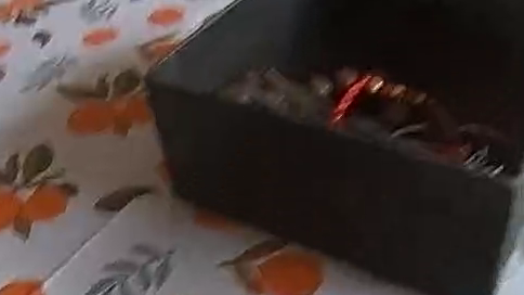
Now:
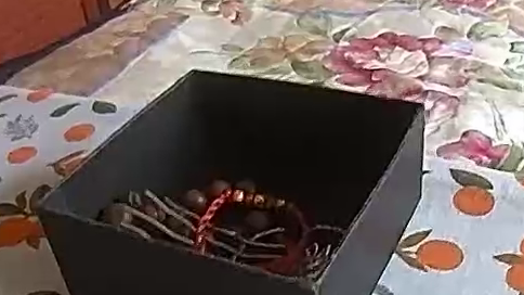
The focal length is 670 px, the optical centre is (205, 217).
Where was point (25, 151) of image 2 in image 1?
[103, 34]
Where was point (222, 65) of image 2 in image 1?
out of view
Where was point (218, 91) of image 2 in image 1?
out of view
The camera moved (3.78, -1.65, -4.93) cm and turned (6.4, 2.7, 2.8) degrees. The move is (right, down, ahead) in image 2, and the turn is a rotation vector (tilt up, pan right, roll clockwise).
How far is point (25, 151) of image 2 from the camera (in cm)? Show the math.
Same point in image 1: (103, 34)
Lens distortion: too large to triangulate
Estimated depth ≈ 42.9 cm
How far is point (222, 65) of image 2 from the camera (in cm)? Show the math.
Same point in image 1: out of view, so can't triangulate
Estimated depth ≈ 118.7 cm
